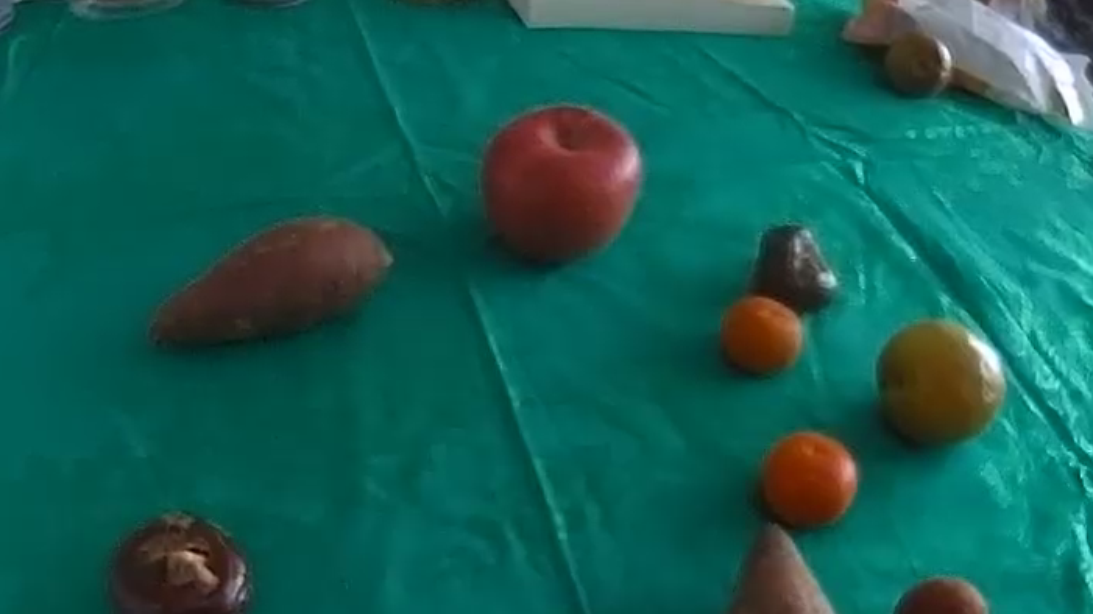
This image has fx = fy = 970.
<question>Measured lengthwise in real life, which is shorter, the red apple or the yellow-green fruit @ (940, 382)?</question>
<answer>The yellow-green fruit</answer>
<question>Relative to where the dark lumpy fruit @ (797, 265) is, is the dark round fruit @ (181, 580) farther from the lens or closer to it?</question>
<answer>Closer</answer>
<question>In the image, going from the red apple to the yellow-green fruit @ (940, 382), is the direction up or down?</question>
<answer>Down</answer>
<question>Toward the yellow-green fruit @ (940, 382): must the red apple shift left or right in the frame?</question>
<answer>Right</answer>
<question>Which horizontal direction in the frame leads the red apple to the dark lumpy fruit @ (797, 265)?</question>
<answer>Right</answer>
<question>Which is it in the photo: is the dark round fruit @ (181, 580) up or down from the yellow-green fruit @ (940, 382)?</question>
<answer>Down</answer>
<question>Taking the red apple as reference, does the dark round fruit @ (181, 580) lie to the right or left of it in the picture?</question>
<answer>Left</answer>
